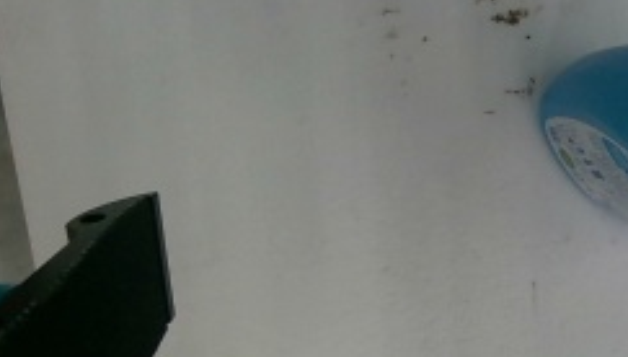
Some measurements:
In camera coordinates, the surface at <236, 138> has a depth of 27 cm.
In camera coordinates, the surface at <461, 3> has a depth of 25 cm.
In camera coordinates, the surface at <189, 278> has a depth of 28 cm.
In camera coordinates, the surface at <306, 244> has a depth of 27 cm.
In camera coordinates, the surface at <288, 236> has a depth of 27 cm.
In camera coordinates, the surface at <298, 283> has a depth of 27 cm.
